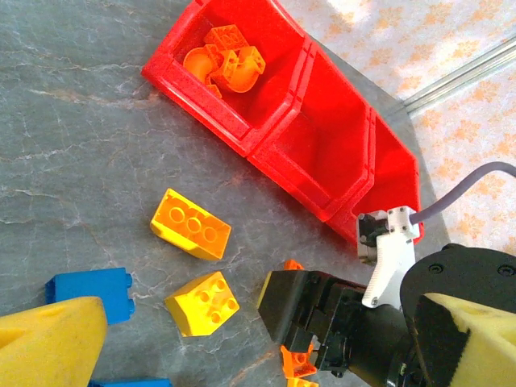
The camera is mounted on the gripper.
Q1. How much more forward travel do the fingers need to be level with the blue block at pixel column 108, row 284?
A) 6.1 in
B) 2.9 in
A1. B

Q2. How much more forward travel do the fingers need to be level with the orange clip-ended brick at pixel column 296, row 364?
A) 2.5 in
B) 4.7 in
C) 1.3 in
A2. B

Q3. In order to align with the blue block at pixel column 108, row 284, should the arm translate left or right?
A) right
B) left
A3. B

Q4. How far must the arm move sideways so the gripper is aligned with the orange clip-ended brick at pixel column 296, row 364?
A) 1.4 in to the right
B) 1.4 in to the left
A4. A

Q5. According to the camera on the gripper, do we move up or down to point at the orange clip-ended brick at pixel column 296, row 364?
A) down
B) up
A5. A

